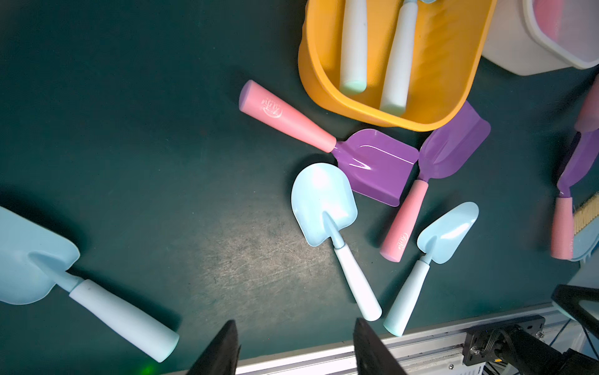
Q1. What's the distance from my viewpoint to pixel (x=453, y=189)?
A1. 300 millimetres.

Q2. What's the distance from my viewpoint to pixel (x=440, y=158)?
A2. 278 millimetres.

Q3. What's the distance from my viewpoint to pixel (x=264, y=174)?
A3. 224 millimetres.

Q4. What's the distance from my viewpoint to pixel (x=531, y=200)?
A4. 351 millimetres.

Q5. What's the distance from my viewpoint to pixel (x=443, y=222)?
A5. 293 millimetres.

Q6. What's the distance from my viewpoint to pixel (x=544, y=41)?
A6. 209 millimetres.

